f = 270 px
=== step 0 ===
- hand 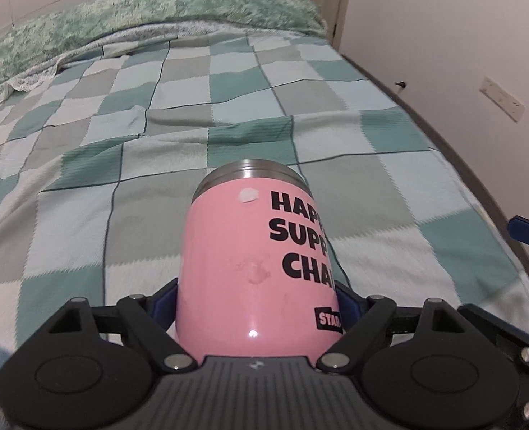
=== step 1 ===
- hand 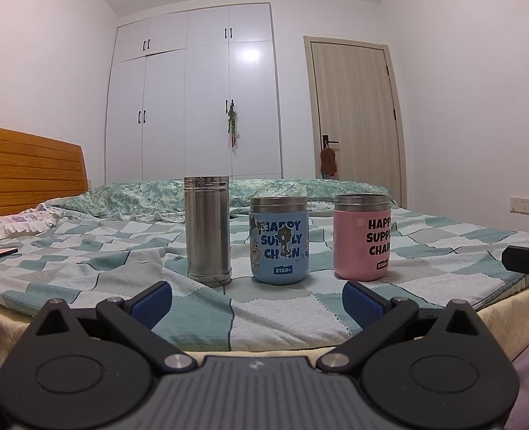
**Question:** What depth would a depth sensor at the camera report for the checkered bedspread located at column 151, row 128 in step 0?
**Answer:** 31.8 centimetres

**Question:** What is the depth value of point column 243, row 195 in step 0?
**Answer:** 13.7 centimetres

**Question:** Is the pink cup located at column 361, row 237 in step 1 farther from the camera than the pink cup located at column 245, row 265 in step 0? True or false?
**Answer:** true

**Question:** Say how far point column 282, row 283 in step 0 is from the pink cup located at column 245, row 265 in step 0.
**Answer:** 1.8 centimetres

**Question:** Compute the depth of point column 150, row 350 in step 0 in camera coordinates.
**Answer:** 6.3 centimetres

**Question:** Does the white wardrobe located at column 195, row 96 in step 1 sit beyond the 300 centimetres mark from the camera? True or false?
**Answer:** false

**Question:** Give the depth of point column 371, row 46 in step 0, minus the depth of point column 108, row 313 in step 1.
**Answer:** 143.1 centimetres

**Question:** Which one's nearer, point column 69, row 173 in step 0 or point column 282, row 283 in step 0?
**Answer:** point column 282, row 283 in step 0

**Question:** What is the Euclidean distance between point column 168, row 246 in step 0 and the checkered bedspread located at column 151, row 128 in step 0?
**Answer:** 18.6 centimetres

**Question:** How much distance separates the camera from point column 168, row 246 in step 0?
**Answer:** 21.6 centimetres

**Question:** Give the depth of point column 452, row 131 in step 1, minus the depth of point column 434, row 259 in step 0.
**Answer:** 139.6 centimetres

